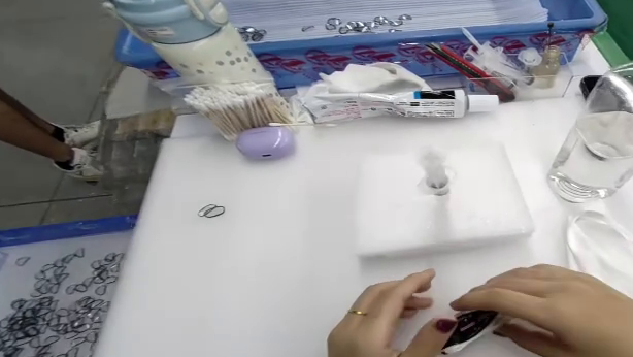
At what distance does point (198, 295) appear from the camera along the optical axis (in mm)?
324

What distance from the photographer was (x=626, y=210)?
0.229 metres

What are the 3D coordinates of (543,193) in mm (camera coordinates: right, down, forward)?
(213, 11, 274)

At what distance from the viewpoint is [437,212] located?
25.7 cm

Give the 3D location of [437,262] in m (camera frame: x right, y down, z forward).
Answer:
(0.096, 0.092, 0.260)

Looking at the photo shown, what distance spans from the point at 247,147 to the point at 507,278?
32.1cm

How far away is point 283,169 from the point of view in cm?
40.2

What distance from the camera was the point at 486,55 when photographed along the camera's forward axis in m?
0.372

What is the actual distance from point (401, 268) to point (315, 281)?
0.253 feet

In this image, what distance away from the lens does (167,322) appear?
31.2 centimetres

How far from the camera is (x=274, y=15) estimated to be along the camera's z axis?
0.633 meters

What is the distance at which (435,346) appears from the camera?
6.69 inches

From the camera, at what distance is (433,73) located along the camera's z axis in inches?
17.70

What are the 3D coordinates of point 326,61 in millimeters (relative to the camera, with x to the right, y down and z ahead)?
(21, -178, 460)
